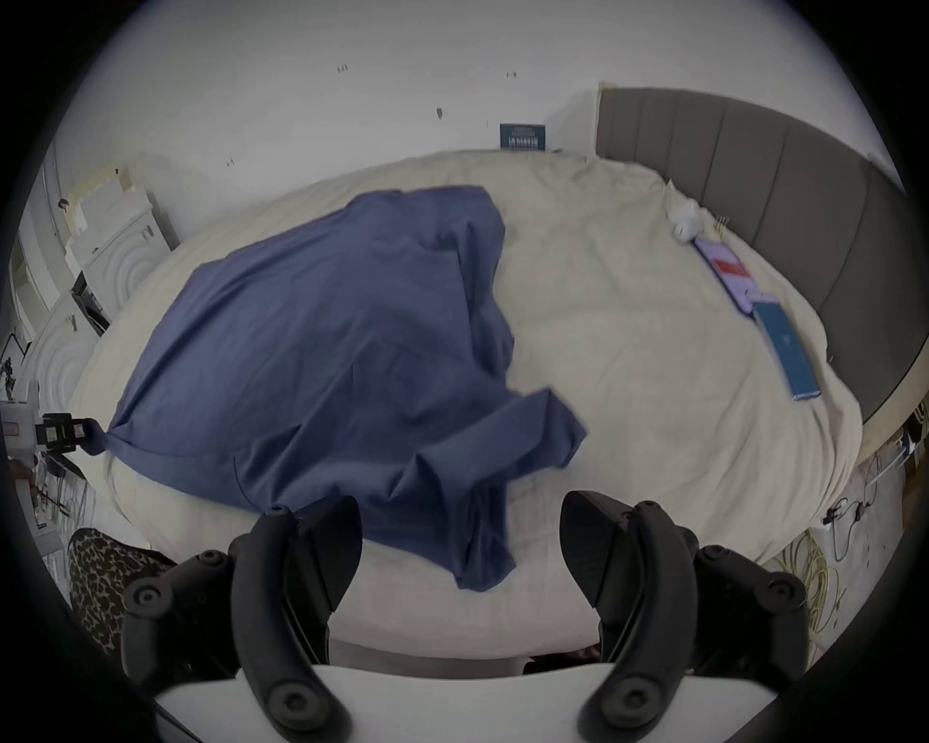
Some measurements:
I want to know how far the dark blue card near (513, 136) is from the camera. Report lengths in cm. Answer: 79 cm
